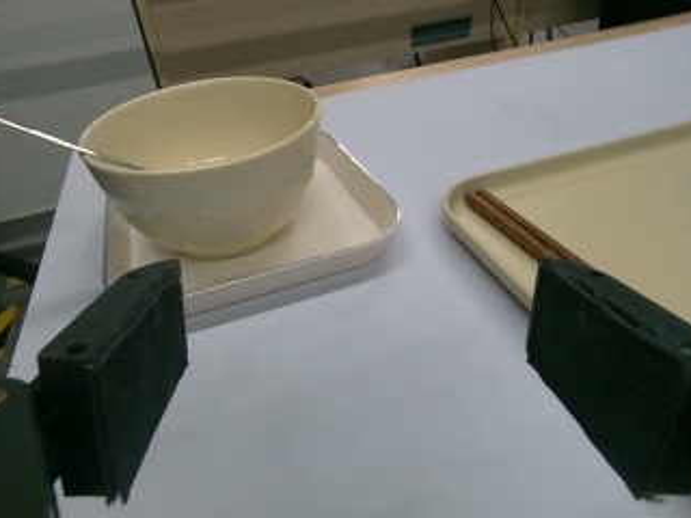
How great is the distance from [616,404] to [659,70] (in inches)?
18.40

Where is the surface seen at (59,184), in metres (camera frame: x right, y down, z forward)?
(-0.855, -0.223, 1.331)

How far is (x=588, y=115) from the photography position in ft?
1.21

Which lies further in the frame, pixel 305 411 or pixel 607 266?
pixel 607 266

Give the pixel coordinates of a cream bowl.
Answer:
(208, 162)

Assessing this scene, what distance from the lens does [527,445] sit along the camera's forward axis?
160mm

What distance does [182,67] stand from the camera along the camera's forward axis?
131.0 centimetres

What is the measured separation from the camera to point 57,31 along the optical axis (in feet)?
3.66

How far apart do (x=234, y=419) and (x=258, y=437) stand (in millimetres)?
12

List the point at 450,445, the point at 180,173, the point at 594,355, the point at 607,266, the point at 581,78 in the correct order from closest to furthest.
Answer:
the point at 594,355 < the point at 450,445 < the point at 180,173 < the point at 607,266 < the point at 581,78

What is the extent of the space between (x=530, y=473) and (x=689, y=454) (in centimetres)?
9.4

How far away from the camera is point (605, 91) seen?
0.40 metres

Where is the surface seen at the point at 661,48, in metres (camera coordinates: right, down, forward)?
(0.307, -0.206, 0.479)

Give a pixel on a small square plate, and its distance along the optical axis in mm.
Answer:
(337, 232), 259 mm

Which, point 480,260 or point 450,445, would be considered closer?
point 450,445

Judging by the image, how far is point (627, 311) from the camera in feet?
0.25

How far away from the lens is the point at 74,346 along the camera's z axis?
2.55 inches

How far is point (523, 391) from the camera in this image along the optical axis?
17.7 centimetres

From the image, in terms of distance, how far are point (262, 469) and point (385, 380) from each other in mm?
56

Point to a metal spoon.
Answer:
(46, 137)
